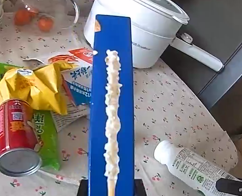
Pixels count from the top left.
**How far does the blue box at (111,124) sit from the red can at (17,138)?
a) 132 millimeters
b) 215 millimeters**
a)

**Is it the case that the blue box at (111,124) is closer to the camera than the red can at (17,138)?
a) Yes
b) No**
a)

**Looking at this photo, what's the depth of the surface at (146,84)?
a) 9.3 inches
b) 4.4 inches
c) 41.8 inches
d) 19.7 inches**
d)

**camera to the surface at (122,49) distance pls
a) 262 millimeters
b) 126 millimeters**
b)

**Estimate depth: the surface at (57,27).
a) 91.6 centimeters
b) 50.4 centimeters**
b)

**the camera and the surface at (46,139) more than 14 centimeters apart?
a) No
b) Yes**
b)

